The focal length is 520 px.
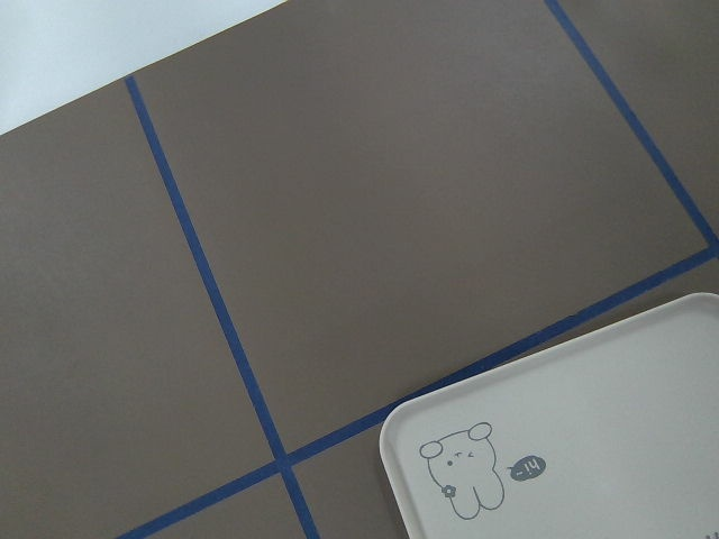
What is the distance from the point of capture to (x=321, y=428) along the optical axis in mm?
427

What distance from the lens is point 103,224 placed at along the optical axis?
1.589 ft

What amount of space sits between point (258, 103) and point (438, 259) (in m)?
0.23

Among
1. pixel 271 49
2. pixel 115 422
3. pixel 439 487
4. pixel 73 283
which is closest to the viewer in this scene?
pixel 439 487

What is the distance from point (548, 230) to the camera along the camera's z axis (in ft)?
1.48

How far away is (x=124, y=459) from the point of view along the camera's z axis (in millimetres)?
434

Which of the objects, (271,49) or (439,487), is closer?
(439,487)

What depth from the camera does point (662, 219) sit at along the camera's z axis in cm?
44.4

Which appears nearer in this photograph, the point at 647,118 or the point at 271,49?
the point at 647,118

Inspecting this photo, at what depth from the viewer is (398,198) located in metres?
0.47

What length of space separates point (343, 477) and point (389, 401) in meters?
0.07

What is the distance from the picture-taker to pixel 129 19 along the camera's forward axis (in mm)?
659

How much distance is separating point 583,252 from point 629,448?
0.16m

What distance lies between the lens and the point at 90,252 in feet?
1.57

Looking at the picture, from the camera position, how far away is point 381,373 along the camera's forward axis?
0.43 metres

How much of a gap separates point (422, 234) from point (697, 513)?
300 mm

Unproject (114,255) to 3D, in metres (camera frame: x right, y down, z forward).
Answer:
(-0.224, -0.016, 0.476)

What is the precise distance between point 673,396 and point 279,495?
32.1 cm

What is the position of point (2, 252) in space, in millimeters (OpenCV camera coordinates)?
(-333, -19, 486)

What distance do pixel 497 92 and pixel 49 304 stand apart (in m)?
0.45

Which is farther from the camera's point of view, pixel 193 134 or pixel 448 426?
pixel 193 134

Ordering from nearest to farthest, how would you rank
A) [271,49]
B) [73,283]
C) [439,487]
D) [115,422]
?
1. [439,487]
2. [115,422]
3. [73,283]
4. [271,49]

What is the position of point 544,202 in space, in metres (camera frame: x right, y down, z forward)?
(0.161, -0.061, 0.456)
